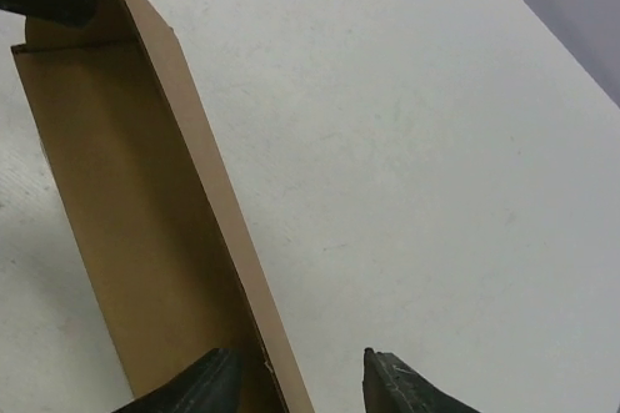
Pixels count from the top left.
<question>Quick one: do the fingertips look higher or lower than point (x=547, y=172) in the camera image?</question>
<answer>Lower</answer>
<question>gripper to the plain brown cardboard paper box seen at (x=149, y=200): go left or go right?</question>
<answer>Left</answer>
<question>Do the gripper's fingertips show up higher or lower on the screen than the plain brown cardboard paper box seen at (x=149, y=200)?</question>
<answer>Lower</answer>
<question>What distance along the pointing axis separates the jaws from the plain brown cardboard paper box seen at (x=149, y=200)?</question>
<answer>6.1 centimeters</answer>
